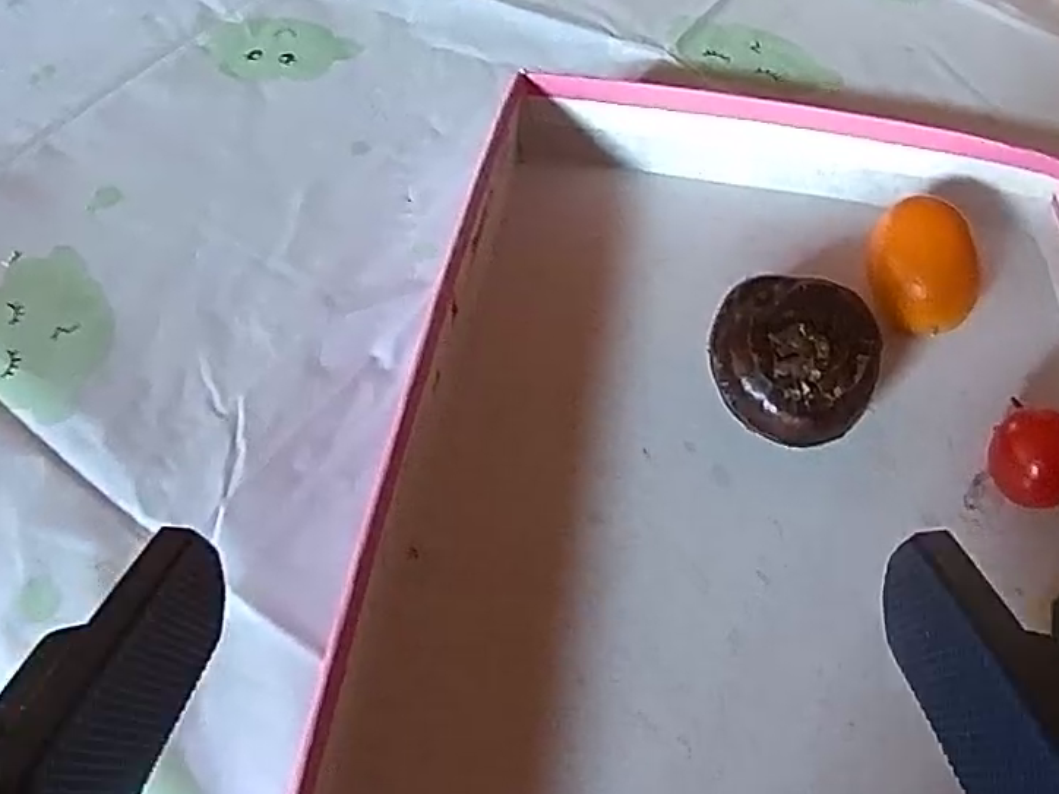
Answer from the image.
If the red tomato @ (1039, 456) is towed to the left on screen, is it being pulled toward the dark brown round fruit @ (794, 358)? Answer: yes
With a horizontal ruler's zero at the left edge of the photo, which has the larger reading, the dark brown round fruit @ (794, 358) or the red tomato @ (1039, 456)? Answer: the red tomato
